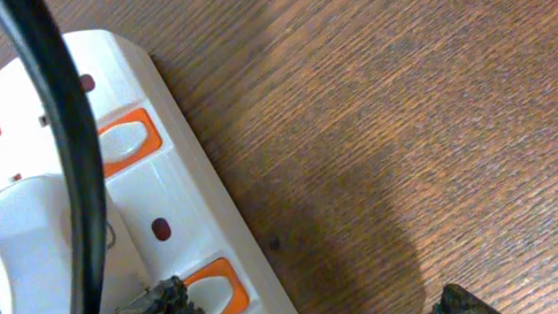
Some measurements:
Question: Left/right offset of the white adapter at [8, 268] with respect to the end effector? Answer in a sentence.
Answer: The lateral shift required before the jaws line up with the white adapter at [8, 268] is 6.3 cm left.

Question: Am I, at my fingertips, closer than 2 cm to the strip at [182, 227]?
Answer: no

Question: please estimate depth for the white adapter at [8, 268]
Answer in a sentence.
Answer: The depth at the white adapter at [8, 268] is 7.6 cm.

